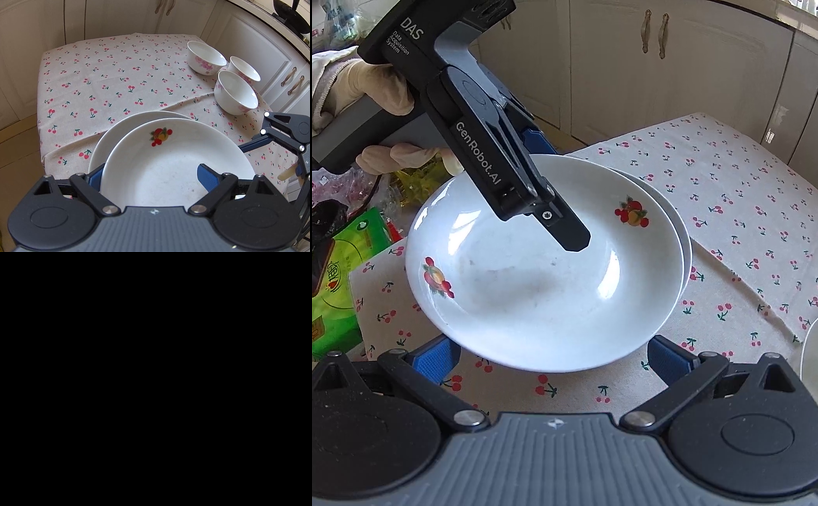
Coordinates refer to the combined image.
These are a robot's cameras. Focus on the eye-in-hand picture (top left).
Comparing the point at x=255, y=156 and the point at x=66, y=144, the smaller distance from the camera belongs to the point at x=66, y=144.
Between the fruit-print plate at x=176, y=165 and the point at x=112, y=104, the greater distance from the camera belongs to the point at x=112, y=104.
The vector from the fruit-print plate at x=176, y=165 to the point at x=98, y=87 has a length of 192 millimetres.
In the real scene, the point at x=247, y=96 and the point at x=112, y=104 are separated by 291 millimetres, point to point.
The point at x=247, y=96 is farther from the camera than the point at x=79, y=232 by 258 millimetres.
